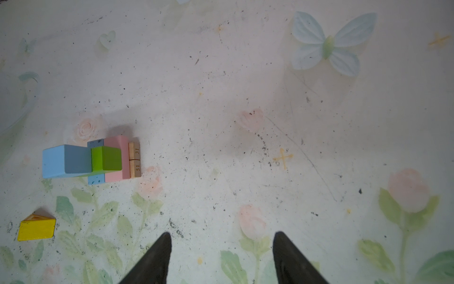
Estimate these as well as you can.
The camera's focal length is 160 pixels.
Would it be wrong to say the light blue brick at column 95, row 179 is in the left half of the picture? no
If this image were projected onto a see-through screen, is the blue cube at column 67, row 160 on the left or right for viewers on the projector's side? left
If the gripper needs to retreat from the pink brick at column 119, row 141, does it go left or right from the camera's viewpoint? right
